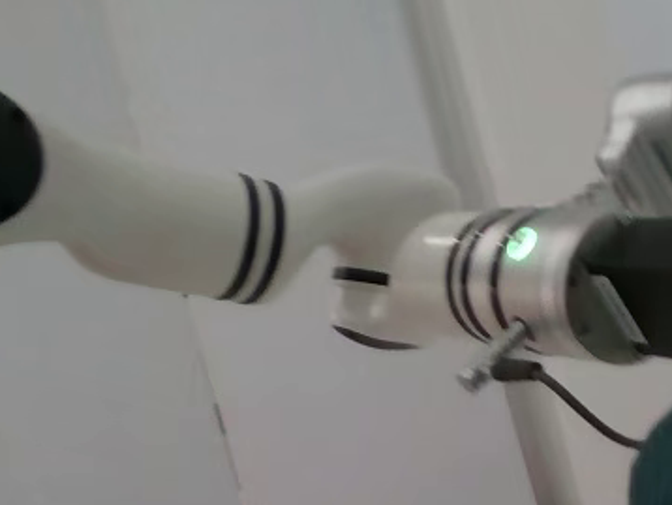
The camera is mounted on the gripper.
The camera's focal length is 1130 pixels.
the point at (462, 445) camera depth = 4.9 feet
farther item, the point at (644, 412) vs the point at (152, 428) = The point at (152, 428)
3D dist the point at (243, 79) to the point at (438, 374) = 1.5 feet
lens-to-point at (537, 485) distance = 4.9 feet
